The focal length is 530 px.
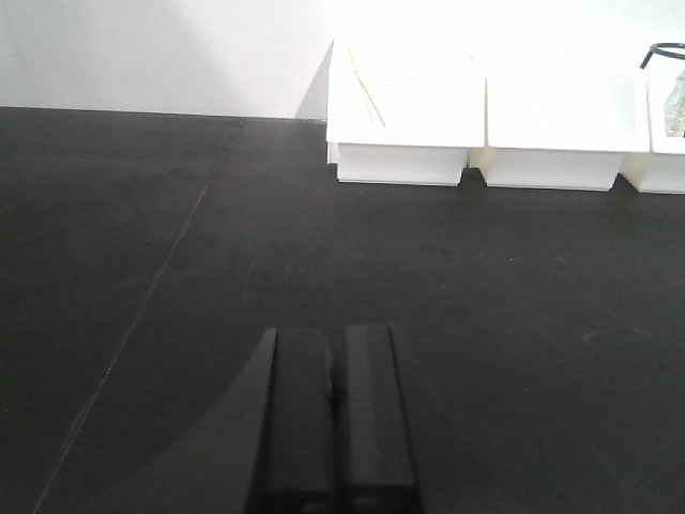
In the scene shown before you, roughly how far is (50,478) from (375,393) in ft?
0.788

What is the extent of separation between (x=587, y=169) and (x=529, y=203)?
71mm

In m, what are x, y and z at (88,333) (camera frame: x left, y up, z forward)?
(0.158, -0.065, 0.347)

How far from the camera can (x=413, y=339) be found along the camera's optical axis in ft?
1.151

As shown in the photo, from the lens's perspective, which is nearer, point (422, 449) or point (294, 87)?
point (422, 449)

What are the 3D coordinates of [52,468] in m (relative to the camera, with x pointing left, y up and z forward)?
(0.137, -0.116, 0.263)

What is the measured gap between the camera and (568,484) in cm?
26.5

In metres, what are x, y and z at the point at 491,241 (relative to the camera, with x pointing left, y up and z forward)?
(-0.140, -0.007, 0.462)

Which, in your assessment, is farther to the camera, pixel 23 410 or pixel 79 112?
pixel 79 112

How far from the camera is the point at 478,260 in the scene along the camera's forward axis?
1.425ft

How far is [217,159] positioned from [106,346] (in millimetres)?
304

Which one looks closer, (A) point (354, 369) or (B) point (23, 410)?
(A) point (354, 369)

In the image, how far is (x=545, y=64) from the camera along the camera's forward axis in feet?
2.238

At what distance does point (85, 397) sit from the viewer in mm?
302

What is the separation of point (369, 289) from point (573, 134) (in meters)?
0.272

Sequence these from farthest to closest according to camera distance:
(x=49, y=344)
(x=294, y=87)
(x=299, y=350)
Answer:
(x=294, y=87) > (x=49, y=344) > (x=299, y=350)

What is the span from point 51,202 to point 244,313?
0.254m

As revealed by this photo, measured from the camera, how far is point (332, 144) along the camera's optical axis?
23.15 inches

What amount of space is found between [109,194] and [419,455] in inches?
19.76

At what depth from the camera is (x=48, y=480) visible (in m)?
0.258

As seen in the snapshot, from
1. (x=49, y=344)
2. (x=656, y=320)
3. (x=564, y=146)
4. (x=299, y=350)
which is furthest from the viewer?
(x=564, y=146)

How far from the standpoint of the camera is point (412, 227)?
47.7cm

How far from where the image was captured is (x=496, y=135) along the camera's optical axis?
1.680 ft
